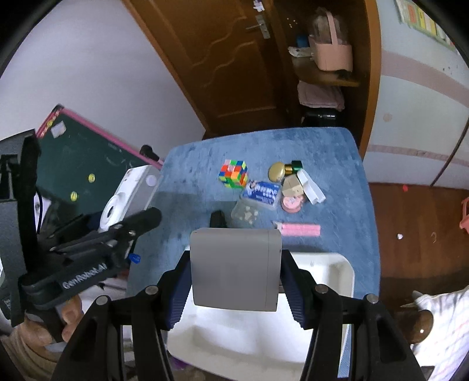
1. So how far away from us is the blue cloth at (191,191) in this picture? Roughly is fine.
52 centimeters.
2. So how far away from us is the cube at (233,172) in this picture? Roughly is fine.
43 centimeters.
3. Would you mind estimating how wide the cube at (233,172) is? Roughly is fine.
7 centimeters.
4. Quick check: how far is the cube at (233,172) from the blue cloth at (191,191)? Roughly is fine.
16 centimeters.
